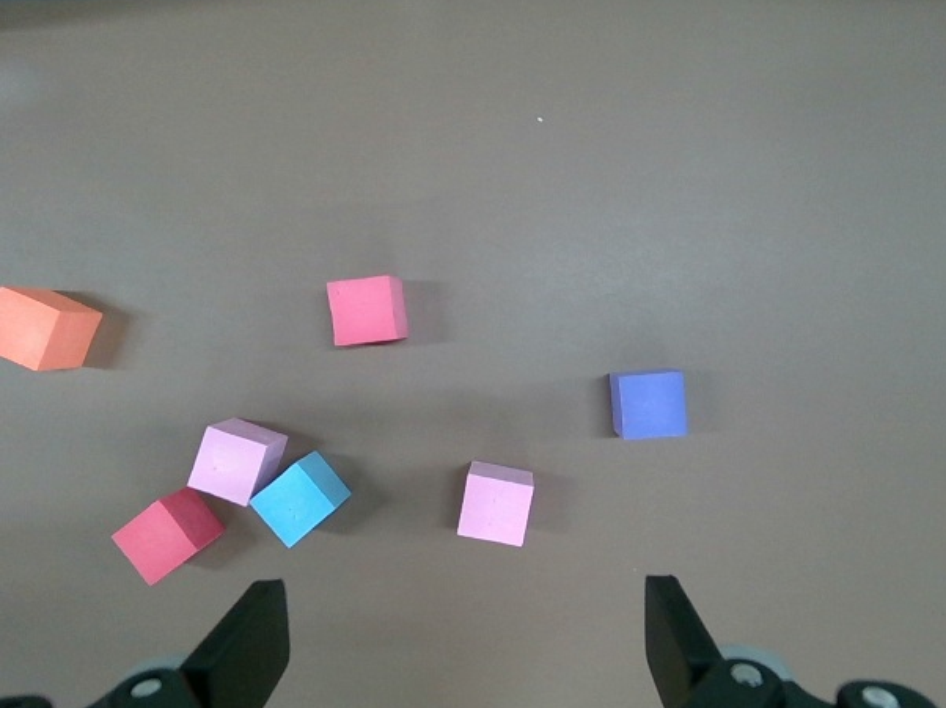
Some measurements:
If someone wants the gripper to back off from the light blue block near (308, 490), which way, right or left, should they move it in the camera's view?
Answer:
right
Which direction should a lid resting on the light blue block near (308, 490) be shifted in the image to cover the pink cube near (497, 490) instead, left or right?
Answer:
right
